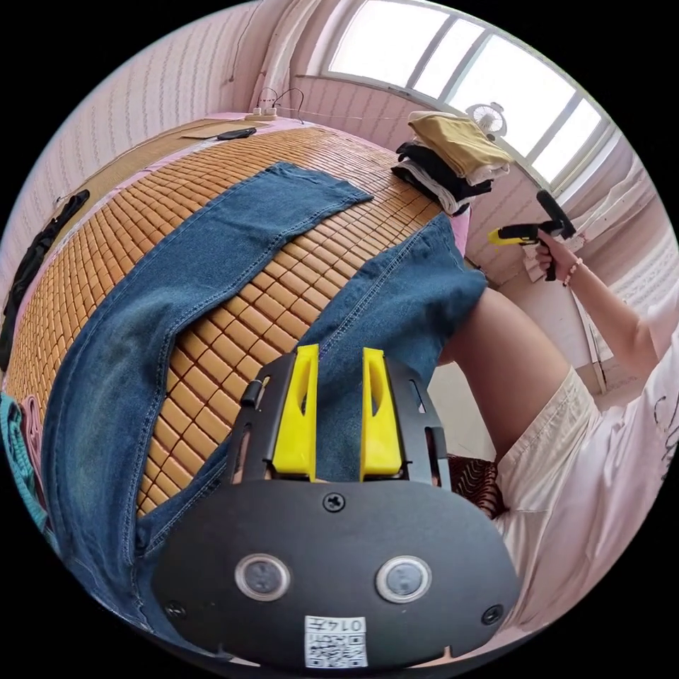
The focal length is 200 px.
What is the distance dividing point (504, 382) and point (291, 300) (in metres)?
0.354

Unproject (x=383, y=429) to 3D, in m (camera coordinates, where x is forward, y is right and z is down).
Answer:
(0.074, 0.016, 0.033)

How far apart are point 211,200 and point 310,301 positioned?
0.320 m

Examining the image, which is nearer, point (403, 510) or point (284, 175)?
point (403, 510)

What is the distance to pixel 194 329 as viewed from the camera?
199 mm

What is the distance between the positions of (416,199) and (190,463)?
74.5 cm

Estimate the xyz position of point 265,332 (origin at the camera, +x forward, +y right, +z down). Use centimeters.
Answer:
(22.5, -9.1, -1.7)

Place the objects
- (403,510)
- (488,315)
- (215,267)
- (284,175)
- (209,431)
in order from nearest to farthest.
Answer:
(403,510), (209,431), (215,267), (488,315), (284,175)

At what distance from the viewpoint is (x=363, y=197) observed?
0.380 metres

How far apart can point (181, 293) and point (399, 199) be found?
1.800ft

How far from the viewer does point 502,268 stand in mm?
1273

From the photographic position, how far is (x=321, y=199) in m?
0.344

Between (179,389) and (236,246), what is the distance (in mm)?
215

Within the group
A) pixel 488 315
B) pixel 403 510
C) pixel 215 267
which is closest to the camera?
pixel 403 510

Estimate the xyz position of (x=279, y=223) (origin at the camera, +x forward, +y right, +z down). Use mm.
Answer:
(286, -106, -203)

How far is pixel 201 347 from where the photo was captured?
0.195m

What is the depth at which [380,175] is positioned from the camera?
493 mm

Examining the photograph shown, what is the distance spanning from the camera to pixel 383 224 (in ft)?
1.204

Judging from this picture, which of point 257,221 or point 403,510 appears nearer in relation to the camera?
point 403,510

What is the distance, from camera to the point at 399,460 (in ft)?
0.206

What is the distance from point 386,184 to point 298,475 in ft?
2.240

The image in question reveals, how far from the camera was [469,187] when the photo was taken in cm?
42.5

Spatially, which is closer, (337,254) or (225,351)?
(225,351)
